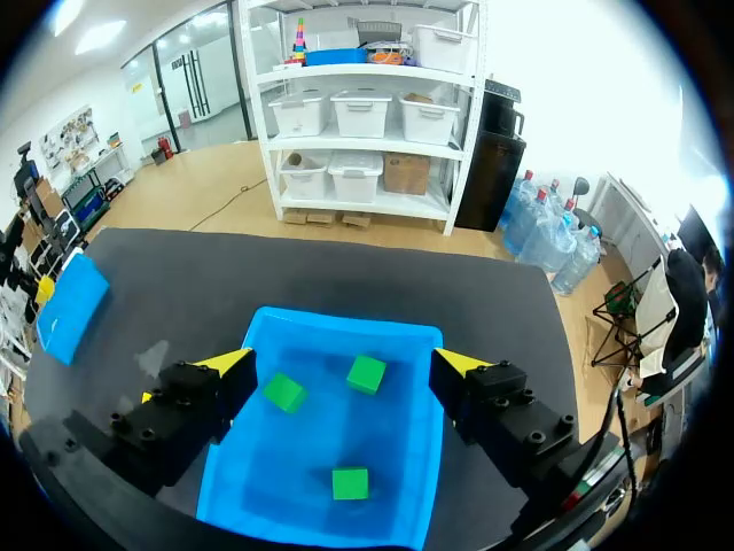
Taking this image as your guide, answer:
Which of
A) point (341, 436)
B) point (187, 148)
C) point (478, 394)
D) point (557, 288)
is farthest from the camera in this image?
point (187, 148)

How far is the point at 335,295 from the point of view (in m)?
0.310

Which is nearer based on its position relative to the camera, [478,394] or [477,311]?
[478,394]

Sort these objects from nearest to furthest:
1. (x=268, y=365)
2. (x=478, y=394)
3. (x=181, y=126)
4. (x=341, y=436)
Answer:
(x=478, y=394) < (x=341, y=436) < (x=268, y=365) < (x=181, y=126)

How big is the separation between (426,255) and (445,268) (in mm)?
35

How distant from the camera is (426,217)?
1.396m

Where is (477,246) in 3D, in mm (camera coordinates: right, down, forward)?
(775, -136, 1365)

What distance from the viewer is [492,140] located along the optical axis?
1.009 meters

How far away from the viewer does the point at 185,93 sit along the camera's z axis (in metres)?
2.155

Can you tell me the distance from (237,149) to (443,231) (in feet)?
8.906

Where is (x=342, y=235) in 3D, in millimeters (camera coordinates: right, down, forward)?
(-64, -196, 1476)

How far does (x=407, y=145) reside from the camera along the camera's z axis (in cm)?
107.6

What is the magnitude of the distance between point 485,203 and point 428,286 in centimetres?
128.9

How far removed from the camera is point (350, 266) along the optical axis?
0.342 metres

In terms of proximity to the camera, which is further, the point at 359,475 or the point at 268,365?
the point at 268,365

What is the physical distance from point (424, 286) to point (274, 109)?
49.33 inches

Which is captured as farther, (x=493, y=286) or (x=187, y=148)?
(x=187, y=148)

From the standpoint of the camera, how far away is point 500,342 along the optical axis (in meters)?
0.256

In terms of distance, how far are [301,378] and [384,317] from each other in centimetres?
12.2

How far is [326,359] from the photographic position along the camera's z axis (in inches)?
9.82

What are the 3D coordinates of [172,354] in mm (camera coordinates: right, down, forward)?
(-244, 117, 246)

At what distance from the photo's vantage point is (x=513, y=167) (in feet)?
3.576

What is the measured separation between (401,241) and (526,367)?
1224mm
